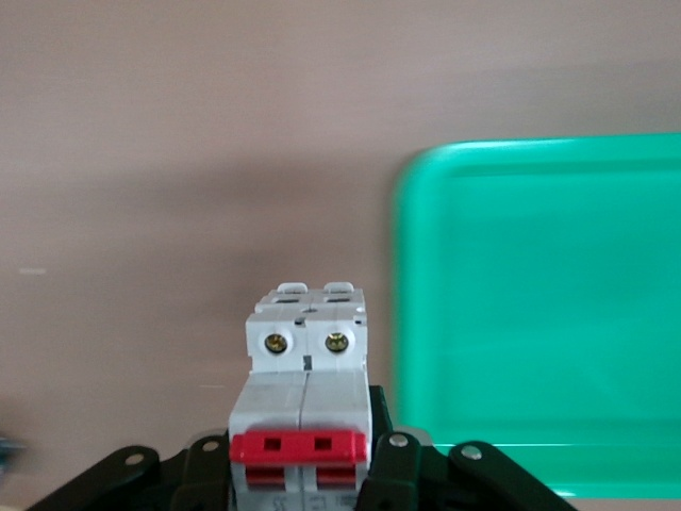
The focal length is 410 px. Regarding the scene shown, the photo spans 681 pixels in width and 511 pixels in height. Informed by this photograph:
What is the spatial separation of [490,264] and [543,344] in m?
0.076

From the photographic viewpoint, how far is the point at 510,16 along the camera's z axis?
0.795 ft

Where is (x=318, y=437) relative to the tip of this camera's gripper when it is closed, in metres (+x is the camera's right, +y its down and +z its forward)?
(0.005, -0.016, -0.065)

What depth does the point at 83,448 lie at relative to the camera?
347 mm

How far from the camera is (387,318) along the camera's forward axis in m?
0.299

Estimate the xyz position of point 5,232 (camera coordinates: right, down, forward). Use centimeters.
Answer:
(-24.3, -1.8, 29.4)

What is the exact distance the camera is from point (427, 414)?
0.321 metres

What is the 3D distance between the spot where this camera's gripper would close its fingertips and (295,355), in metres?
0.052

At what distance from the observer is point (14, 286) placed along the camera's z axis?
30.6 centimetres

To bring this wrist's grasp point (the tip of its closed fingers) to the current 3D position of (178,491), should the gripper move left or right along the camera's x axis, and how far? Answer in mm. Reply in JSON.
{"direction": "left", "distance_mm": 25}

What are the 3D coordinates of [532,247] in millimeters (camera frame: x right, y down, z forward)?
(130, -7, 281)

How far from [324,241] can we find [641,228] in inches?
8.43

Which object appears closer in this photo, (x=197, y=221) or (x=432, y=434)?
(x=197, y=221)

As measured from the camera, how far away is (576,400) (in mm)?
314

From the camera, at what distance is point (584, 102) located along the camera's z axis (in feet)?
0.832

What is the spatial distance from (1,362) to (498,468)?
15.14 inches

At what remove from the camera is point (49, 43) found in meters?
0.257

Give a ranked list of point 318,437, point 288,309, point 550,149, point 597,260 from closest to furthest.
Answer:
point 318,437, point 288,309, point 550,149, point 597,260

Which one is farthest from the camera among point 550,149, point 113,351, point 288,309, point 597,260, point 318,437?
point 113,351

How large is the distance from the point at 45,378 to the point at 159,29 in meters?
0.280

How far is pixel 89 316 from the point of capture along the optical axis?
31.1 centimetres

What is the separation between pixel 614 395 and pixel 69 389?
0.429m

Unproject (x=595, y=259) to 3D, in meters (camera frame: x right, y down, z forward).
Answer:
(0.174, 0.001, 0.281)

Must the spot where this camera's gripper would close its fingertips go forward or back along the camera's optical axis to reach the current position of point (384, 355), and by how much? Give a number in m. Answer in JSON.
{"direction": "forward", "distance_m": 0.144}

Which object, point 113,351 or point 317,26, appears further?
point 113,351

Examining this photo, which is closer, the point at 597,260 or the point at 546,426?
the point at 597,260

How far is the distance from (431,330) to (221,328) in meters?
0.156
